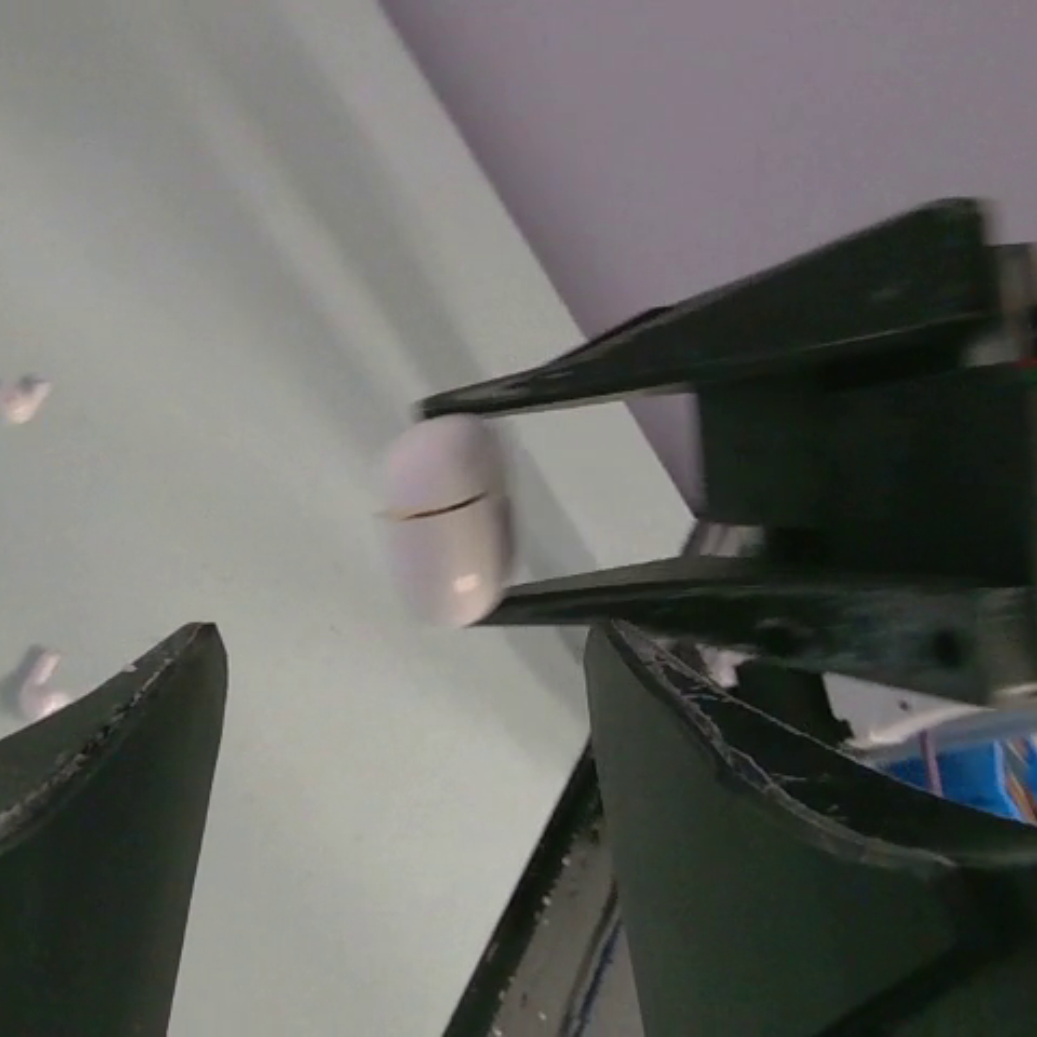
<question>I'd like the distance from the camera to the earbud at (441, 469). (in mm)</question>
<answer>In this image, the depth of the earbud at (441, 469) is roughly 193 mm.</answer>
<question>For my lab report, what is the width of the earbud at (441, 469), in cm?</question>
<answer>The physical width of the earbud at (441, 469) comes out to 2.6 cm.</answer>
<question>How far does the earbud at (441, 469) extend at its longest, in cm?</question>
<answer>The longest measurement of the earbud at (441, 469) is around 4.5 cm.</answer>
